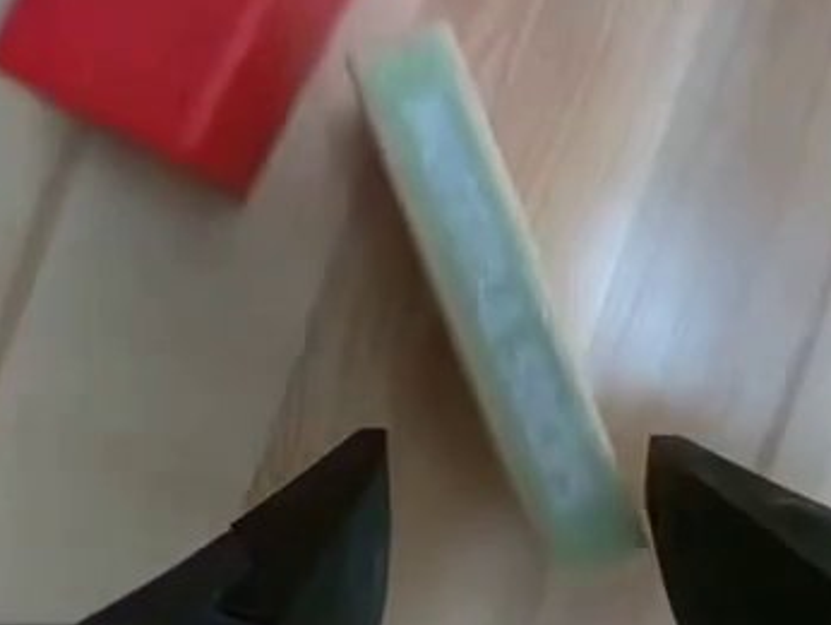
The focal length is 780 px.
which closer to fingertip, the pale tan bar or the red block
The pale tan bar.
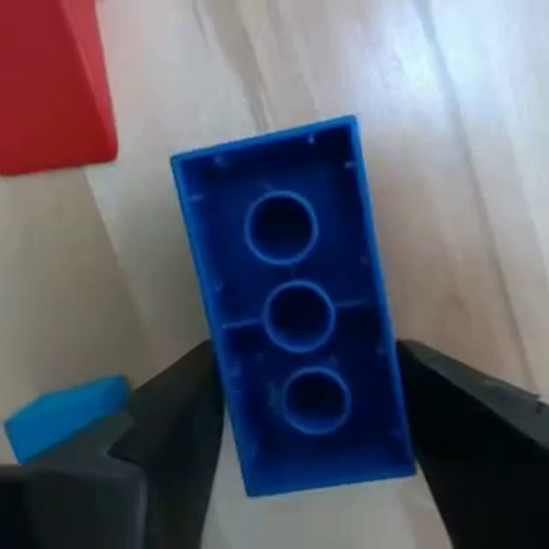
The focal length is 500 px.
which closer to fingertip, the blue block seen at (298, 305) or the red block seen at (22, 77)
The blue block.
